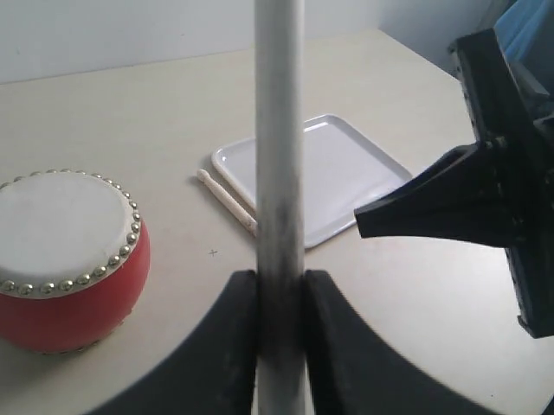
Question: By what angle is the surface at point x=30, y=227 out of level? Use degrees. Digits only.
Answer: 0

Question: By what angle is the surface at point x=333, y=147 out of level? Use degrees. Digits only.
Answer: 1

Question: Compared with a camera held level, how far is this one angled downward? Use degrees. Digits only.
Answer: 44

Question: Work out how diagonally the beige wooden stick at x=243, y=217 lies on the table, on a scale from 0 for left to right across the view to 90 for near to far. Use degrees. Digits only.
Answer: 46

